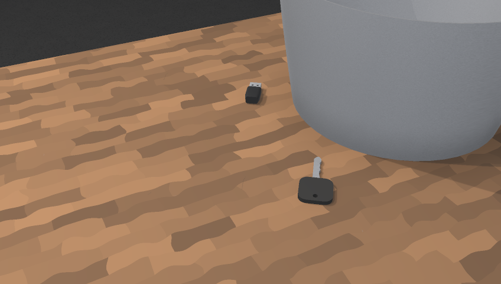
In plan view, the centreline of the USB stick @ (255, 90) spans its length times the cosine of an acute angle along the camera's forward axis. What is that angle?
8 degrees
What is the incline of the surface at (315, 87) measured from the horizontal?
81 degrees
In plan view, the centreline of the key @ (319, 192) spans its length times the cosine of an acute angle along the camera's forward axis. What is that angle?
9 degrees
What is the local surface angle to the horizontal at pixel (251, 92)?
2 degrees
